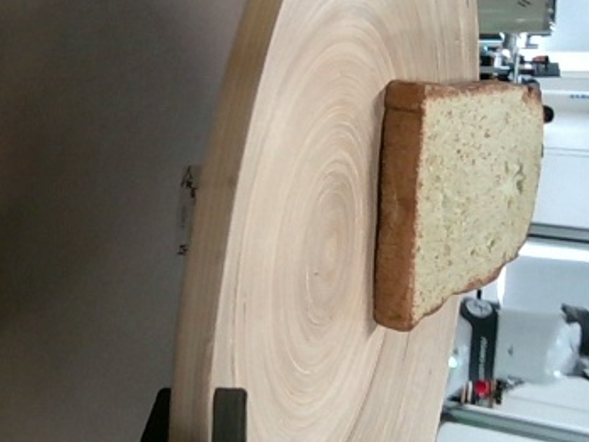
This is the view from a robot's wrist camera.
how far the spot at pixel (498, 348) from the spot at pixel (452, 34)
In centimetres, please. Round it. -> Somewhere around 78cm.
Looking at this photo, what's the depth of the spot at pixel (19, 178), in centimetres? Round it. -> 22cm, roughly.
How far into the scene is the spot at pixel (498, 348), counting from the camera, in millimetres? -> It's roughly 1010mm from the lens.
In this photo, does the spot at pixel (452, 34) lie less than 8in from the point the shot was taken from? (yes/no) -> No
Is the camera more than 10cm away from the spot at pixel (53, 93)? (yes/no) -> Yes
